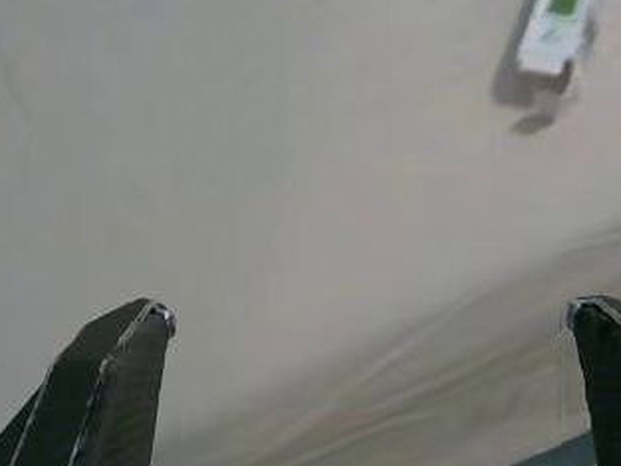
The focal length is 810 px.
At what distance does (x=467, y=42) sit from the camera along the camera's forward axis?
1.835 feet

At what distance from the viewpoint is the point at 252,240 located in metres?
0.515

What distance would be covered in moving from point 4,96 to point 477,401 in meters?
0.416

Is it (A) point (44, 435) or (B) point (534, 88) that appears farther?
(B) point (534, 88)

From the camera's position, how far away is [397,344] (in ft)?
1.636

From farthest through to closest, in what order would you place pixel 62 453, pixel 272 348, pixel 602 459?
pixel 272 348
pixel 602 459
pixel 62 453

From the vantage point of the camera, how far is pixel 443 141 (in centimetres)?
52.8

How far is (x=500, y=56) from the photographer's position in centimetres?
54.8

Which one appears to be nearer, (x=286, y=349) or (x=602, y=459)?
(x=602, y=459)

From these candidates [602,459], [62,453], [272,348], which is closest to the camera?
[62,453]

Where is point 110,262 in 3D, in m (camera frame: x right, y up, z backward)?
(-0.130, -0.019, -0.522)

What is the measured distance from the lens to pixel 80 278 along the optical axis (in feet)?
1.707

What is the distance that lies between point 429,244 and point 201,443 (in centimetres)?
18.7

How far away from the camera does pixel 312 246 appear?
508 mm

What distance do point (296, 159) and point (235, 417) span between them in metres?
0.173

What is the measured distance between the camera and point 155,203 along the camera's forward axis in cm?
53.9

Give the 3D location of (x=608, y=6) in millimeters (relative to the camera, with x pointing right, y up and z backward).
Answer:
(205, 156, -553)

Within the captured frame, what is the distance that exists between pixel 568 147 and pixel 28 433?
48.0cm

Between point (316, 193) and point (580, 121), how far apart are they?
0.177 m

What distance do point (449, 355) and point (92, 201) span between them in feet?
0.852

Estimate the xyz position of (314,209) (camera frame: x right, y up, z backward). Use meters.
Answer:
(0.003, 0.016, -0.520)

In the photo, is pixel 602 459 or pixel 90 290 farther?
pixel 90 290

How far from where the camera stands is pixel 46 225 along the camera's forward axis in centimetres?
54.4
